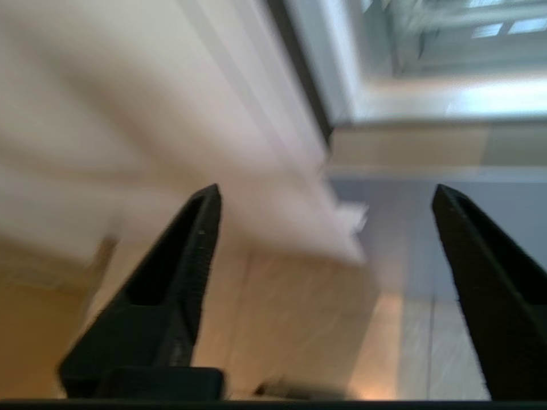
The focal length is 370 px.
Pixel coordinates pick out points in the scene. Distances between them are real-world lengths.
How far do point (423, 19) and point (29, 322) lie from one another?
1.432 m

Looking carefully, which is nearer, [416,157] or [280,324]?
[416,157]

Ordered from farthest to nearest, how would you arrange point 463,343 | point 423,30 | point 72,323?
point 72,323
point 463,343
point 423,30

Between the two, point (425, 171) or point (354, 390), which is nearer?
point (425, 171)

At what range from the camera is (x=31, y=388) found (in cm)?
127.1

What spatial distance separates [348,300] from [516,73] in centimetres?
89.0

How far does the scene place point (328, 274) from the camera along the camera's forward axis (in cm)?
117.4

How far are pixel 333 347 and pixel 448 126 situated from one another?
85.5 cm

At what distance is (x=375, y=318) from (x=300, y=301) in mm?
237

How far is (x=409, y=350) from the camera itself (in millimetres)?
1013

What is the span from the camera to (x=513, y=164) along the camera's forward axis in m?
0.359

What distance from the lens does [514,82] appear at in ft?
1.115

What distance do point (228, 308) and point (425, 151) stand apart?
3.273 ft

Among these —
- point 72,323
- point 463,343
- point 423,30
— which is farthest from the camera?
point 72,323

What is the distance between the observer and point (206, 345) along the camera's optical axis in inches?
48.30

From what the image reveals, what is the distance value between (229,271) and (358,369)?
0.530m

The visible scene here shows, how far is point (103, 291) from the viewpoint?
1.459 metres

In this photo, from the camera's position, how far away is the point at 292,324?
3.780 ft

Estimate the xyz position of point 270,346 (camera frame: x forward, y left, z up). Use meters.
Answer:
(1.150, 0.006, -0.436)

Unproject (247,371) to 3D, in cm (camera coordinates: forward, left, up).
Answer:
(114.7, 7.8, -51.1)

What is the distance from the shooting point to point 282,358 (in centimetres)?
112.5

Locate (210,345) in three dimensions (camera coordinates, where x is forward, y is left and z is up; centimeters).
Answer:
(122.0, 20.2, -45.7)

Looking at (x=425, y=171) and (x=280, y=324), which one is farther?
(x=280, y=324)
